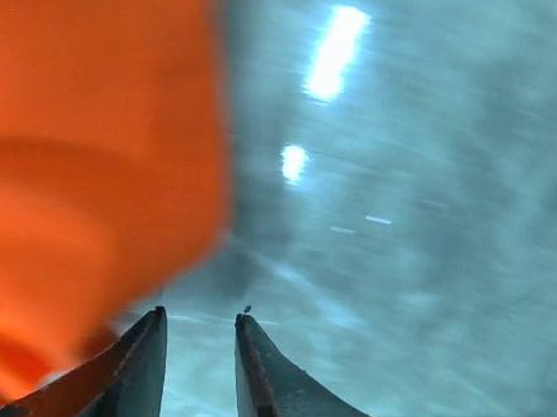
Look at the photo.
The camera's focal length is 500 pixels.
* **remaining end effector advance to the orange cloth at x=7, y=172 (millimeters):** 22
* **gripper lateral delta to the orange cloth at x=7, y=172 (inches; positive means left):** 2.0
